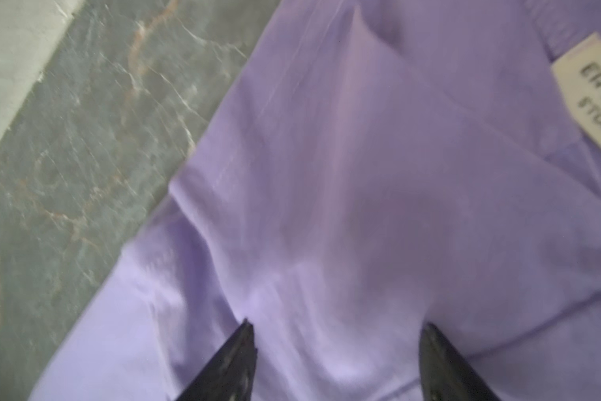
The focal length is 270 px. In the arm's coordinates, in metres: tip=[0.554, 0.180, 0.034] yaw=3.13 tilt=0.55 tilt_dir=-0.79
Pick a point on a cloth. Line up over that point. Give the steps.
Cloth: at (321, 246)
Going straight down, the gripper lands at: (346, 318)
Gap right in the picture ≈ -0.011 m
Gap up in the picture ≈ 0.026 m
Picture right, in the arm's axes = (cos(yaw), sin(yaw)) = (cos(3.13), sin(3.13)) = (-1.000, 0.012)
Picture up, in the arm's axes = (-sin(yaw), cos(yaw)) = (-0.012, -1.000)
Move = gap right × picture right + gap up × picture up = -0.011 × (-1.000, 0.012) + 0.026 × (-0.012, -1.000) = (0.011, -0.026) m
Target = tip + move = (0.554, 0.180) + (0.011, -0.026) = (0.565, 0.154) m
Length of the move = √(0.011² + (-0.026)²) = 0.028 m
Lined up already (within 0.02 m)? 0.028 ≥ 0.02, so no
